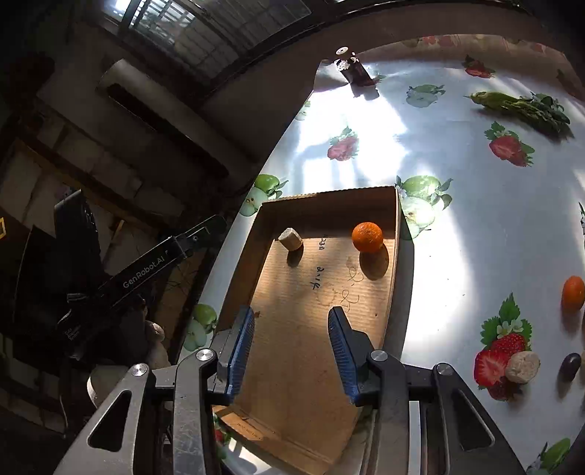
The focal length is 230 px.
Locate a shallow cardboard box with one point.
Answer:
(393, 233)

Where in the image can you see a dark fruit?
(569, 365)

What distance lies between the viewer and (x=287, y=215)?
328 mm

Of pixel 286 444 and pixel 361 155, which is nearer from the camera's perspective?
pixel 286 444

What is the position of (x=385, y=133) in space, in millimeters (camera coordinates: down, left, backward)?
(-165, -145, -307)

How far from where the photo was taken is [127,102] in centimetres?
111.3

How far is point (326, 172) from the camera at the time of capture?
34.3 centimetres

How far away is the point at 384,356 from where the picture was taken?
7.4 cm

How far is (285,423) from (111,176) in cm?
195.6

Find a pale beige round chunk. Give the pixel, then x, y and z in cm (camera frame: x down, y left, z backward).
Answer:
(290, 238), at (0.1, 0.2, -28.5)

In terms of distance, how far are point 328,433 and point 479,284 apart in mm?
204

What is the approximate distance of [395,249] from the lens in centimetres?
18.2

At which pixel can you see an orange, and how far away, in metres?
(367,237), 0.216 metres

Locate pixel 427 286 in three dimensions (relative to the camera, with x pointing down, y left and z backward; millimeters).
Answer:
(44, -128, -183)

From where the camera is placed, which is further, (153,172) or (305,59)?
(153,172)

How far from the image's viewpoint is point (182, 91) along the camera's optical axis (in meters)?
1.46

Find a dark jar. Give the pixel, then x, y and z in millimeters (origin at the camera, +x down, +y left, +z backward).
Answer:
[353,70], at (-385, -141, -402)

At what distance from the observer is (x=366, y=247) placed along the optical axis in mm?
220

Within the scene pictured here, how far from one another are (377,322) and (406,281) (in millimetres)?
49

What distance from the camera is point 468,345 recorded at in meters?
0.13

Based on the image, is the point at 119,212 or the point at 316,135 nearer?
the point at 316,135

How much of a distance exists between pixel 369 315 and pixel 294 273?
0.11m
